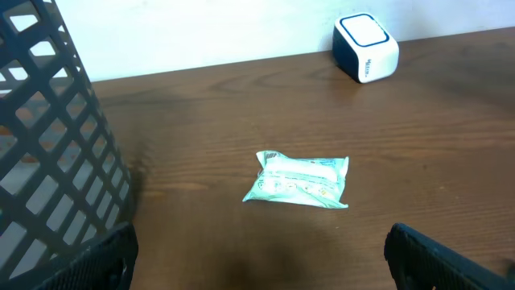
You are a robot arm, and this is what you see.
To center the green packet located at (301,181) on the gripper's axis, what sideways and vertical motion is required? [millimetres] You'd move 50 mm right and 108 mm down.
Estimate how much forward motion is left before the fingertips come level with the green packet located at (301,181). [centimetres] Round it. About 20 cm, forward only.
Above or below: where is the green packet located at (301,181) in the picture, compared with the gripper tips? The green packet located at (301,181) appears above the gripper tips in the picture.
